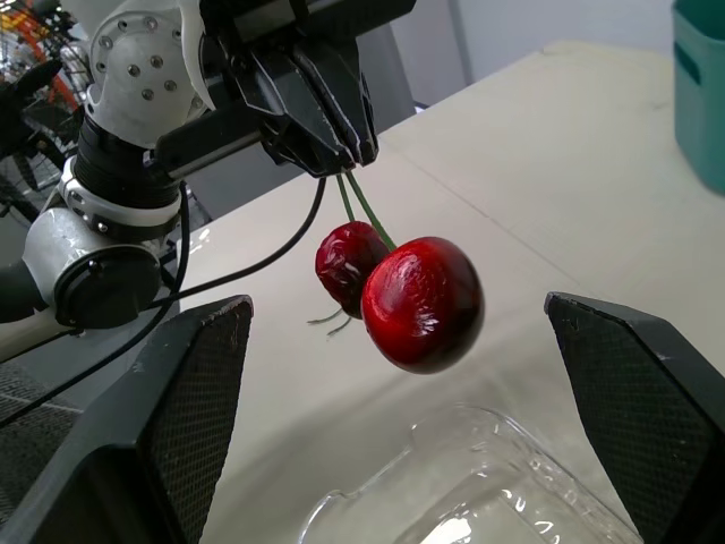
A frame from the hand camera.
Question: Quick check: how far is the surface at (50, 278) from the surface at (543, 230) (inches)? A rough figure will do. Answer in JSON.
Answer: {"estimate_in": 17}

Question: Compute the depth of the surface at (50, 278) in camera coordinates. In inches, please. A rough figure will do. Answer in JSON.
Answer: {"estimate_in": 10}

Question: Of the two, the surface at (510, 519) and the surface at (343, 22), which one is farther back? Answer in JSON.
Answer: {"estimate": "surface at (510, 519)"}

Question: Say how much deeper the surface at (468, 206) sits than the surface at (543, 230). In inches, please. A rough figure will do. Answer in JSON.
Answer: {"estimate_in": 3}

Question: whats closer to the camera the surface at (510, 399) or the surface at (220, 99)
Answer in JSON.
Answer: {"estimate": "surface at (220, 99)"}

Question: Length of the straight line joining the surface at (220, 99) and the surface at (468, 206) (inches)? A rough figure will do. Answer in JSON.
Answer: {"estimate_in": 17}

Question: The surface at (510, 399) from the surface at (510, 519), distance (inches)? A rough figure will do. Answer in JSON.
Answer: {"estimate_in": 3}

